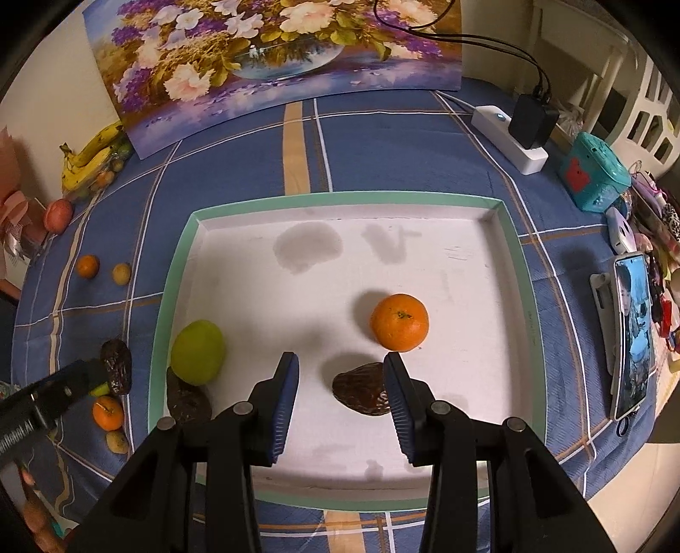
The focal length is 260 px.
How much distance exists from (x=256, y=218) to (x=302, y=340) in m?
0.119

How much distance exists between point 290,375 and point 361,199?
0.514 feet

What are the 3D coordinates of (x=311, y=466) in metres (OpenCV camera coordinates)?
(-0.019, 0.123, 0.153)

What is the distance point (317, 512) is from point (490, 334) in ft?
0.609

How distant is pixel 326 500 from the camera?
131 mm

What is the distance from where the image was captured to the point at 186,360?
0.155m

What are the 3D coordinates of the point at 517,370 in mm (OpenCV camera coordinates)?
(138, 61, 161)

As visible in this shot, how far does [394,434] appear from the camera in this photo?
0.515 feet

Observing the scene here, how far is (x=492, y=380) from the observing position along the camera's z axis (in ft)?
0.530

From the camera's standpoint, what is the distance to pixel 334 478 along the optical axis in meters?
0.149

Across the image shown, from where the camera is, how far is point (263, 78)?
0.278 metres

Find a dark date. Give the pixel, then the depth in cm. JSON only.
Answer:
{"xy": [361, 394], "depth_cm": 14.5}

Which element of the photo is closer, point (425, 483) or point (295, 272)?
point (425, 483)

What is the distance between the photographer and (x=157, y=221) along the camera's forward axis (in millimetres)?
255

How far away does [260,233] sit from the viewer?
0.227 metres

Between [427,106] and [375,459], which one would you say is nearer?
[375,459]

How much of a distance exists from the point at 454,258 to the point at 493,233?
51 millimetres

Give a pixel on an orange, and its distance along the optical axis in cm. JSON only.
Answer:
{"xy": [400, 323], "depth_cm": 15.5}

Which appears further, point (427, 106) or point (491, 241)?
point (427, 106)
